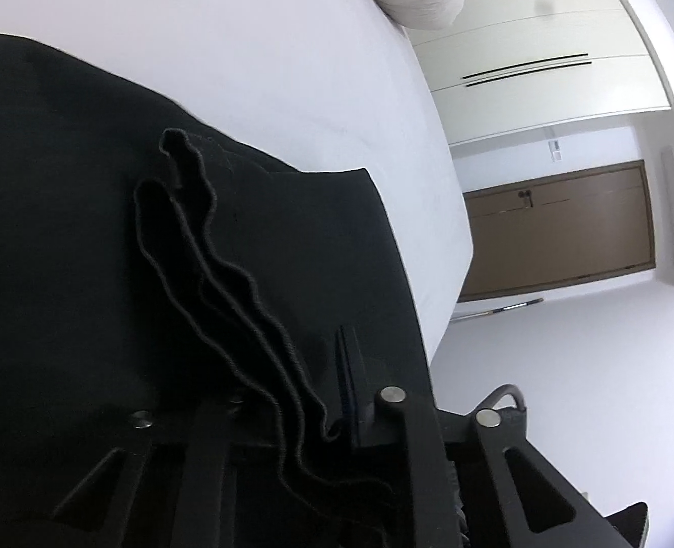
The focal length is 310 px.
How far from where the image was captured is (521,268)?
2504mm

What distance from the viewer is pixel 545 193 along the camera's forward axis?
227.5 cm

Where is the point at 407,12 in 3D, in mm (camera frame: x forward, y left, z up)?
(716, -238, 796)

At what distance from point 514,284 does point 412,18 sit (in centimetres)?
244.1

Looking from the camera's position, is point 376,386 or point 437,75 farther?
point 437,75

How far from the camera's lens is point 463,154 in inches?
98.91

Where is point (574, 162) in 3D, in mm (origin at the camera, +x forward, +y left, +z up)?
(2112, -2144, 944)

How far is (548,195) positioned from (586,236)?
516mm

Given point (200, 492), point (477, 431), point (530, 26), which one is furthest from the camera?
point (530, 26)

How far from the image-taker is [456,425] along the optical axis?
7.6 centimetres

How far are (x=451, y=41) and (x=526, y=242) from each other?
6.013ft

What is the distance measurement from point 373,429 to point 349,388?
0.01 metres

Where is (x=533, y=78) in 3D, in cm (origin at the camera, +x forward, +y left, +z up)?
(184.0, -163.9, 153.3)

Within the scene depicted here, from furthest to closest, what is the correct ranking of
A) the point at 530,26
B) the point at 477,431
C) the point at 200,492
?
1. the point at 530,26
2. the point at 477,431
3. the point at 200,492

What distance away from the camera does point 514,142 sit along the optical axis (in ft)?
7.46

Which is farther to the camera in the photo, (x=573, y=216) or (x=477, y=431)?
(x=573, y=216)

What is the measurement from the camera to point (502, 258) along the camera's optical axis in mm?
2586

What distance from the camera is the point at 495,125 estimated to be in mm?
2159

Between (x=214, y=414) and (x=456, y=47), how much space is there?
288.5 centimetres

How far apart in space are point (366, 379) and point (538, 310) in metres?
2.84

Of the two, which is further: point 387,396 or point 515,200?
point 515,200

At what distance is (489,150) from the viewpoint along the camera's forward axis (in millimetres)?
2403

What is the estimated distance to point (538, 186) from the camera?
90.17 inches
